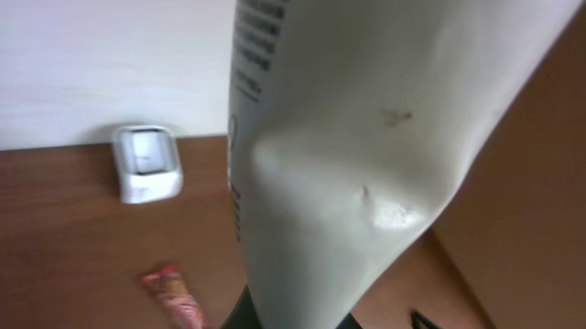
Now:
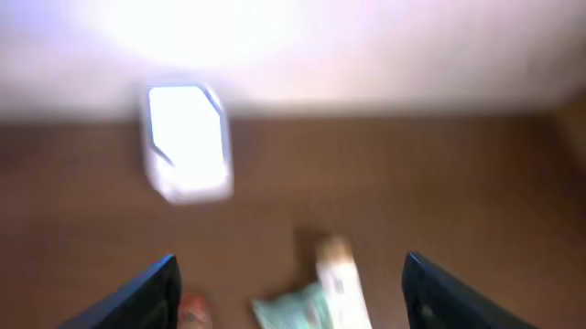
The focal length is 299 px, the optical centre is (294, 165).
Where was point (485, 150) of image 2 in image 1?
hidden
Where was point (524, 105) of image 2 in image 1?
hidden
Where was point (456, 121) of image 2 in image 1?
hidden
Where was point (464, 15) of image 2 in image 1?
hidden
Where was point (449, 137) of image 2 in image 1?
hidden
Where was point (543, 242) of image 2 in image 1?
hidden
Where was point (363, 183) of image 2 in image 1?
hidden
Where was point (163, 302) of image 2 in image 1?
on the gripper
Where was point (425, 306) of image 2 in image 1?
on the gripper
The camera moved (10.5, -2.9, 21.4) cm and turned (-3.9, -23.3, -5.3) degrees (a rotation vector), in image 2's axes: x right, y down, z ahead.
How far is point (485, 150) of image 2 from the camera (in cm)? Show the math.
Match in image 1: hidden, so can't triangulate
Depth ≈ 59.7 cm
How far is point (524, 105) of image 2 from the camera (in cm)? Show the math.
Match in image 1: hidden, so can't triangulate
Depth ≈ 69.9 cm
